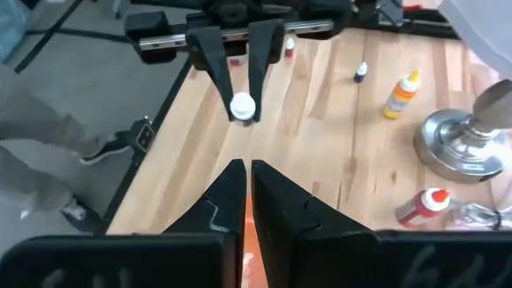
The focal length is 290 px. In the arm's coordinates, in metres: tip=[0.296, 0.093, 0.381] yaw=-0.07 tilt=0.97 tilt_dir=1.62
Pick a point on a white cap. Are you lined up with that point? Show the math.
White cap: at (243, 105)
Spot straight below the gripper: (276, 286)
Offset right in the picture ≈ -0.009 m
Offset up in the picture ≈ 0.086 m
Picture right, in the arm's axes = (cos(yaw), sin(yaw)) = (cos(-0.07), sin(-0.07)) = (0.998, -0.070)
Picture up, in the arm's axes = (-sin(yaw), cos(yaw)) = (0.070, 0.998)
Move = offset right × picture right + offset up × picture up = -0.009 × (0.998, -0.070) + 0.086 × (0.070, 0.998) = (-0.003, 0.086) m
Goal = tip + move = (0.296, 0.093) + (-0.003, 0.086) = (0.293, 0.179) m
Length of the move = √((-0.003)² + 0.086²) = 0.086 m
Lined up (within 0.02 m)? 0.086 ≥ 0.02, so no
